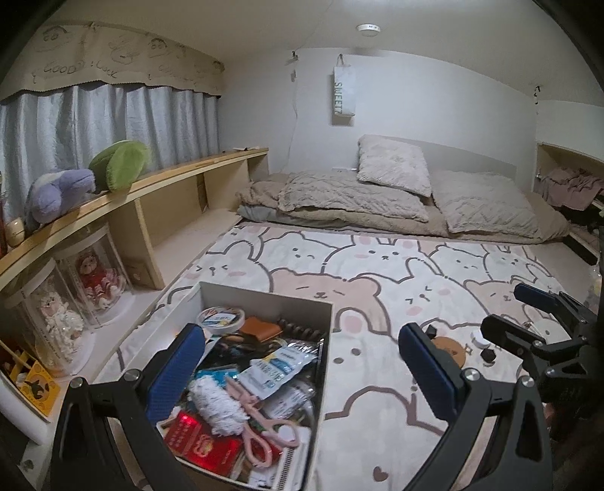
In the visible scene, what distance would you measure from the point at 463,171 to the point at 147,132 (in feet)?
5.539

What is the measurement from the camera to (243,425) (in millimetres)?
206

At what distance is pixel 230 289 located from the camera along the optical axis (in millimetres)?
416

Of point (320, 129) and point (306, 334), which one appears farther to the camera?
point (320, 129)

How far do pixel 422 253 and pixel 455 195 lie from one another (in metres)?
0.465

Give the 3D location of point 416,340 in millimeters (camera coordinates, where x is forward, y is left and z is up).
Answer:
(89, -52, -36)

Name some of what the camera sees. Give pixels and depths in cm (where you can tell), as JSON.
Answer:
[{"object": "cork coaster", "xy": [451, 349]}, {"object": "white yarn ball", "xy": [219, 410], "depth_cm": 20.0}, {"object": "box", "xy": [264, 297], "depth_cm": 40.9}, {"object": "tape tin", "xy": [221, 319], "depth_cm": 39.8}, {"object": "bear-print bedspread", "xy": [378, 264], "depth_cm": 72.1}]

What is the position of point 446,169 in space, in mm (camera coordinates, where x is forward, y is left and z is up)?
(1133, -894, 549)

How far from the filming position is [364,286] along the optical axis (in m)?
0.633

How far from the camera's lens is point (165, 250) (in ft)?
2.416

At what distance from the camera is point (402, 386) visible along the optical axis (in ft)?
1.127

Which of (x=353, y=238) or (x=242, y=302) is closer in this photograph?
(x=242, y=302)

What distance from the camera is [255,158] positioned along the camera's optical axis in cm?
131.2

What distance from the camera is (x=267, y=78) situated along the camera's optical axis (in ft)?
3.479

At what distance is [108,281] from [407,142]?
148.9 centimetres

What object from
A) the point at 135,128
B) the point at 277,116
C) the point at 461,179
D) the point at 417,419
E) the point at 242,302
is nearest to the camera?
the point at 417,419

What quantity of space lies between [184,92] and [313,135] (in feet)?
2.513

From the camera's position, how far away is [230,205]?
111.6 cm
